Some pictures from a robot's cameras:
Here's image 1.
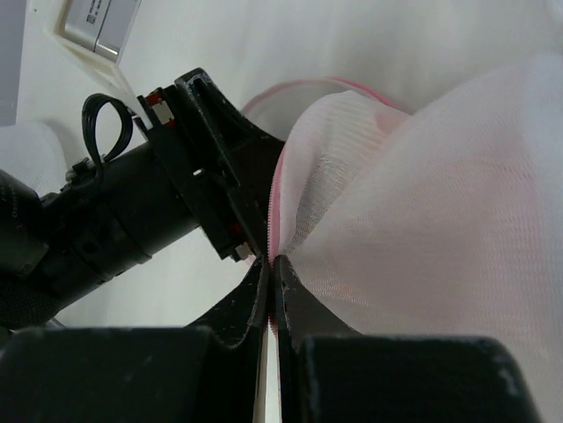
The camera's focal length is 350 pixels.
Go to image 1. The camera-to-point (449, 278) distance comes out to 22 centimeters.
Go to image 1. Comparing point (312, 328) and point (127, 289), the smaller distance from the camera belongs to point (312, 328).
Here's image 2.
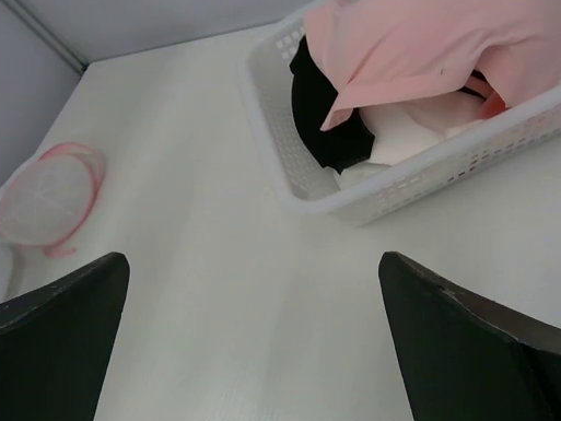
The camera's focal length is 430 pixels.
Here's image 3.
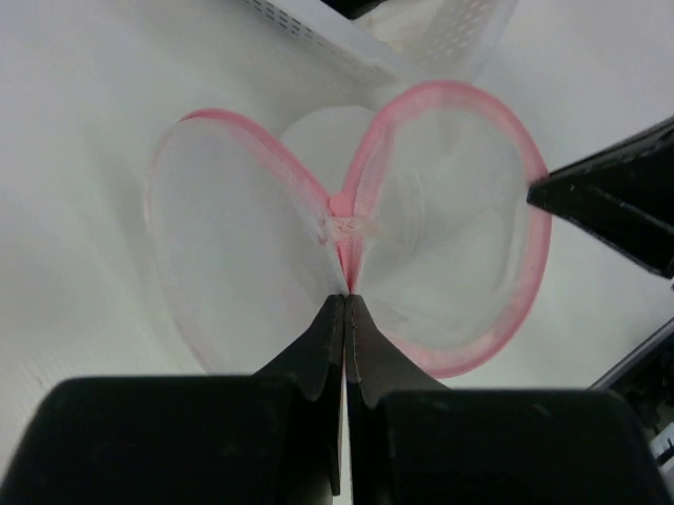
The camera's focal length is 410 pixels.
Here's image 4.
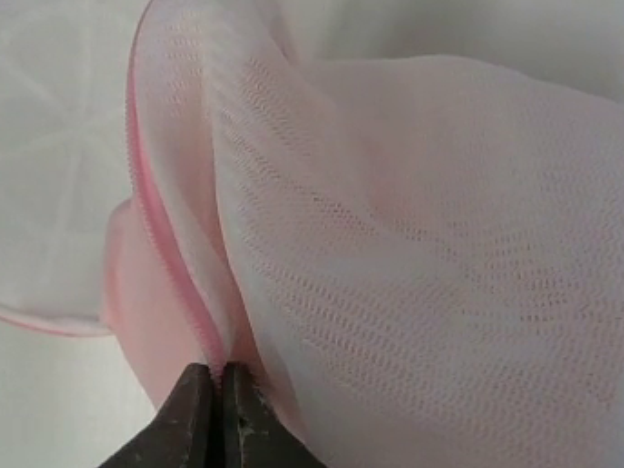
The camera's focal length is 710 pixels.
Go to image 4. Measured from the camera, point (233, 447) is 10 centimeters away.
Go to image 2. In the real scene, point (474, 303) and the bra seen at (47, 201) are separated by 66 centimeters, point to point.
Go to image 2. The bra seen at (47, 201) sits 63 centimeters from the camera.
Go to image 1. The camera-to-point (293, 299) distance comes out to 9 centimeters.
